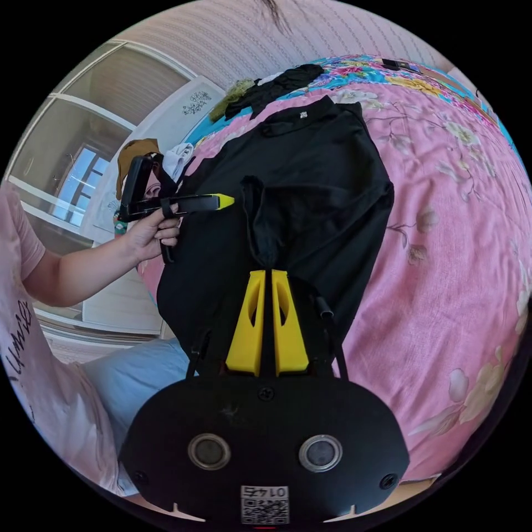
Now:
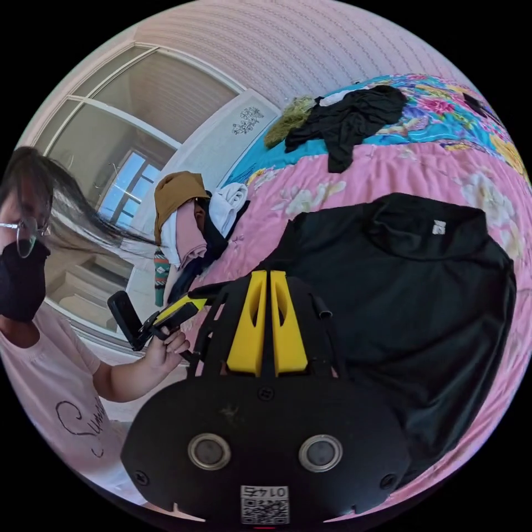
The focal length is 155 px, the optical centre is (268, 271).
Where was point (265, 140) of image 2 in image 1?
[210, 116]
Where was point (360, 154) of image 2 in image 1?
[270, 106]
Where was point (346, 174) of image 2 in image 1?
[257, 117]
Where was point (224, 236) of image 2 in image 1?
[175, 181]
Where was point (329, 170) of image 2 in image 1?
[250, 119]
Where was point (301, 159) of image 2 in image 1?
[234, 120]
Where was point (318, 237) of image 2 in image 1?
[236, 147]
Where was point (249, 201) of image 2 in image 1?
[195, 156]
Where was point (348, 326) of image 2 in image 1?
[252, 173]
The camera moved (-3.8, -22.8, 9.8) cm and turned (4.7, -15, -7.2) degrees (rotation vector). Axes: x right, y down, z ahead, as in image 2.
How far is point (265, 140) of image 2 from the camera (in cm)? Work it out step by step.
In image 1: (210, 116)
Lens distortion: too large to triangulate
Estimated depth: about 66.7 cm
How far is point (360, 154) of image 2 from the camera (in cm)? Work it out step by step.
In image 1: (270, 106)
Lens distortion: too large to triangulate
Estimated depth: about 23.9 cm
